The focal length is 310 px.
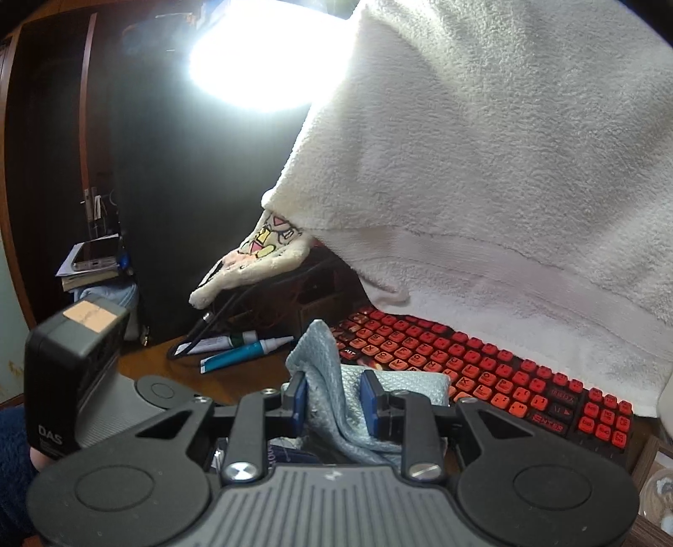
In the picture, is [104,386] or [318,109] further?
[318,109]

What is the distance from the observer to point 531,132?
0.185m

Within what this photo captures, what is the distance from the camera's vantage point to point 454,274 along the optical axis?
0.986ft

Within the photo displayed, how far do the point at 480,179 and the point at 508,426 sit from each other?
0.239m

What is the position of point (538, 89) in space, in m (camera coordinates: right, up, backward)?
(0.161, 0.172, -0.160)

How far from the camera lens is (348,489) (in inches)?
2.06

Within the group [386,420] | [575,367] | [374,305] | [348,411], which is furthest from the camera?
[374,305]

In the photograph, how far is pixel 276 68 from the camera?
1.126ft

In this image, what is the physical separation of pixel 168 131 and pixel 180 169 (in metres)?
0.056

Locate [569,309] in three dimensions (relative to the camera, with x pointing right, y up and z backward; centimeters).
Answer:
(22.1, -0.1, -23.2)

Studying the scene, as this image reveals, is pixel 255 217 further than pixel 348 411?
Yes

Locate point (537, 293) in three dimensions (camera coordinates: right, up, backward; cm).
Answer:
(19.4, 1.5, -25.2)

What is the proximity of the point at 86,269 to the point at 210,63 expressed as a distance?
30.4cm

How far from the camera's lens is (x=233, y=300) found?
315 mm

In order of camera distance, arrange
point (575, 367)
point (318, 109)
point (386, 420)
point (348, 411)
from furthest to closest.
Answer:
1. point (318, 109)
2. point (575, 367)
3. point (348, 411)
4. point (386, 420)

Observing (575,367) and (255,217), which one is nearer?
(575,367)

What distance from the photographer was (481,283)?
288 mm

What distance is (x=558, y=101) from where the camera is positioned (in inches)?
6.08

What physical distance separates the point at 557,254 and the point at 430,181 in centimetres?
13.6

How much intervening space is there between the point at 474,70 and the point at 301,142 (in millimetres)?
182

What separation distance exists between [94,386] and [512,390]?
278 mm

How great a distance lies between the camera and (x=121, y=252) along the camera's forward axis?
1.121 feet

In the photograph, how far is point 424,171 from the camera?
0.265 m
